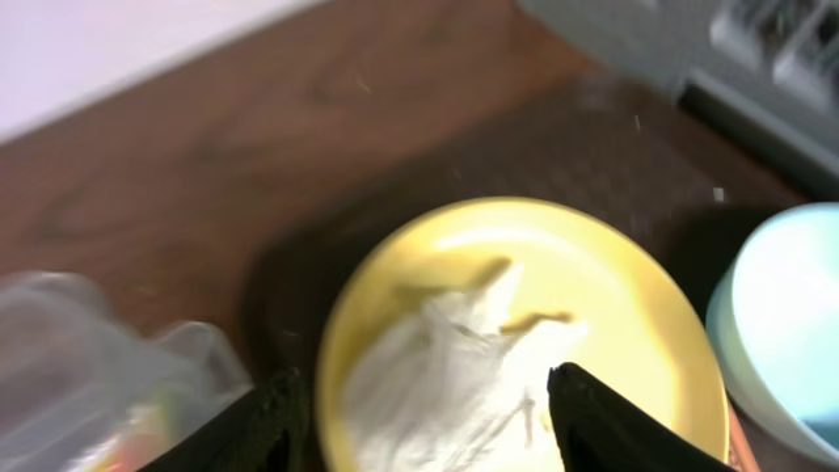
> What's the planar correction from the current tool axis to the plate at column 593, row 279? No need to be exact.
9 cm to the right, 5 cm down
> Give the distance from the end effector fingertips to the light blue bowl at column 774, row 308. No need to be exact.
23 cm
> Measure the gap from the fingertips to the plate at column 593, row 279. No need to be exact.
16 cm
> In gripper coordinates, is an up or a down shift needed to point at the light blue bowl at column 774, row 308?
down
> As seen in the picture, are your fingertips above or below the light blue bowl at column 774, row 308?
below
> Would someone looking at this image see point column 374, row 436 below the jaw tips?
yes
